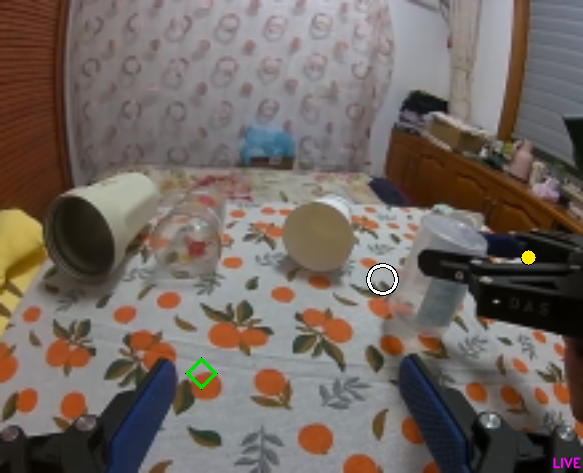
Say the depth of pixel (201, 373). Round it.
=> 0.2 m.
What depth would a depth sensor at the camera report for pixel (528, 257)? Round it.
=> It's roughly 0.2 m from the lens.
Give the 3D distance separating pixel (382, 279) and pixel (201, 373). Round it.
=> 0.2 m or so.
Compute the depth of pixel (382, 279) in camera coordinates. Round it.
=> Maybe 0.3 m.
